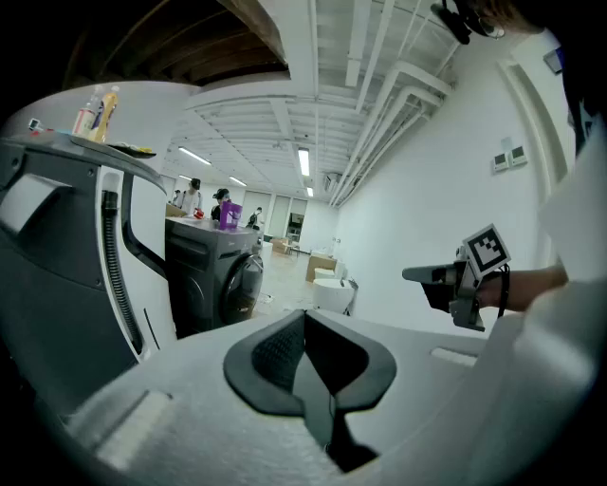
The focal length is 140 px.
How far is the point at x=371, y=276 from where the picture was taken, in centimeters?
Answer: The point at x=371, y=276 sits about 171.5 cm away.
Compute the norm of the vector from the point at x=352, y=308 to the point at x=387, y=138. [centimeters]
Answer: The distance is about 252.4 cm.
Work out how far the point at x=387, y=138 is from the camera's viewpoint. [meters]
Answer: The depth is 1.565 m.
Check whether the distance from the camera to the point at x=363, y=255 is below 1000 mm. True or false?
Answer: False
